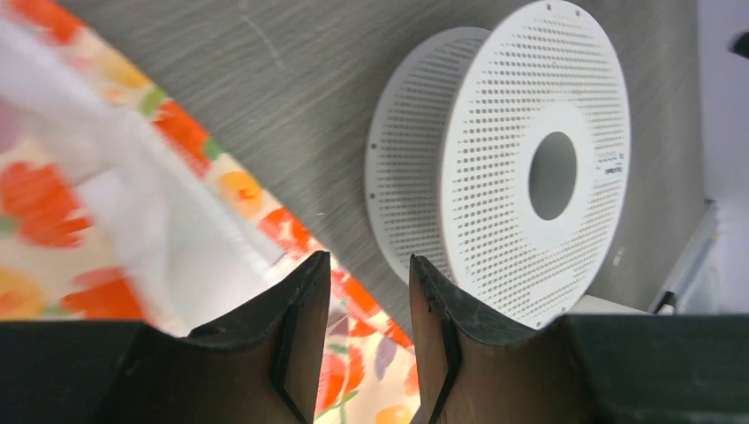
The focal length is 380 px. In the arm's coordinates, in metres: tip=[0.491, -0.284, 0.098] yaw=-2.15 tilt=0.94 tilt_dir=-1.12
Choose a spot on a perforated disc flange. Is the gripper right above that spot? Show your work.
Perforated disc flange: pixel (406, 132)
Where the gripper would land: (294, 236)
Offset right in the picture ≈ 0.076 m
Offset up in the picture ≈ 0.059 m
Picture right, in the arm's axes = (cos(yaw), sin(yaw)) = (cos(-2.15), sin(-2.15)) = (-0.547, -0.837)
Picture up, in the arm's axes = (-sin(yaw), cos(yaw)) = (0.837, -0.547)
Move = offset right × picture right + offset up × picture up = 0.076 × (-0.547, -0.837) + 0.059 × (0.837, -0.547) = (0.008, -0.096) m
New position = tip + move = (0.491, -0.284) + (0.008, -0.096) = (0.499, -0.380) m
Length of the move = √(0.008² + (-0.096)²) = 0.096 m
Lined up (within 0.02 m)? 0.096 ≥ 0.02, so no
